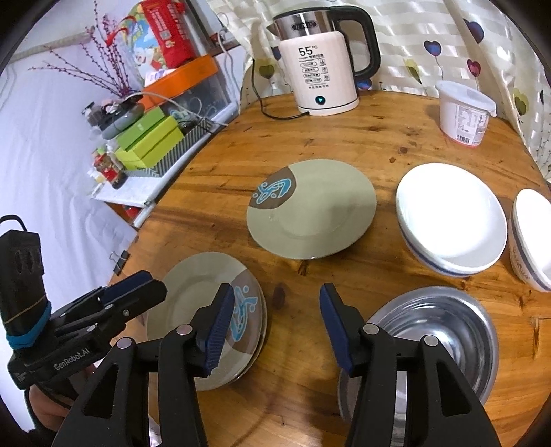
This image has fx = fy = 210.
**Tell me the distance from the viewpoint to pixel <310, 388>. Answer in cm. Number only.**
14.2

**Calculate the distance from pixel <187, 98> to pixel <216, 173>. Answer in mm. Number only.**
374

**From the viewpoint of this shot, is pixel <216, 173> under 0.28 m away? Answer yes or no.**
no

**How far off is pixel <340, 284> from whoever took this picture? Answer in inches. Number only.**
7.4

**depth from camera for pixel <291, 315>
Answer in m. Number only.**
0.187

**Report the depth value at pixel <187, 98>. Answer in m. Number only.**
0.515

